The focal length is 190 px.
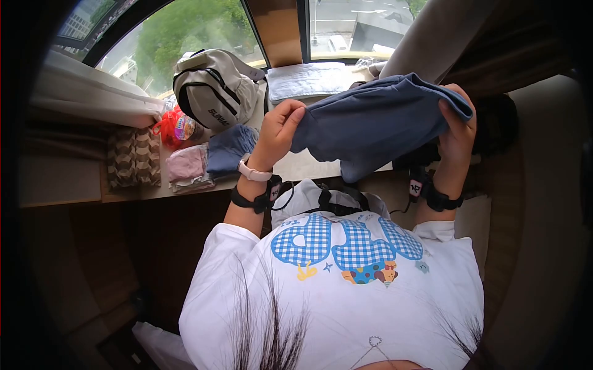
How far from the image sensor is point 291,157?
853 millimetres

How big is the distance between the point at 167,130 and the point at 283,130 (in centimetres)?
94.5

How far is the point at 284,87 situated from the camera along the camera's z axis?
80.0 centimetres

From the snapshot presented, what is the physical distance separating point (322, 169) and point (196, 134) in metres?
0.66

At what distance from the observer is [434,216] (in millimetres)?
281

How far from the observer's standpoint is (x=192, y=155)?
0.79m

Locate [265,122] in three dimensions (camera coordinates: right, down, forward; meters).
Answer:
(-0.062, -0.089, 0.263)

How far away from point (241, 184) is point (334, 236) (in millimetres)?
173

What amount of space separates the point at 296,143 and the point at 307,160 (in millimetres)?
423

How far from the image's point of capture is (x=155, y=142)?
85.1 cm

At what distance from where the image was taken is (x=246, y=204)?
314 mm

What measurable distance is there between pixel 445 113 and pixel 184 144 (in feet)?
3.49

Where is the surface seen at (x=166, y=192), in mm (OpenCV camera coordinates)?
(-817, 55, 872)

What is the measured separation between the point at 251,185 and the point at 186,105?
64.7 centimetres

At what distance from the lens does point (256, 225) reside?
33.4 centimetres

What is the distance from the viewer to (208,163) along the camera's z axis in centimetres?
80.9

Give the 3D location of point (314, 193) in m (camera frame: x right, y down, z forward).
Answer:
(0.017, 0.027, 0.475)

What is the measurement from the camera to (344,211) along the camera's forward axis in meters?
0.40
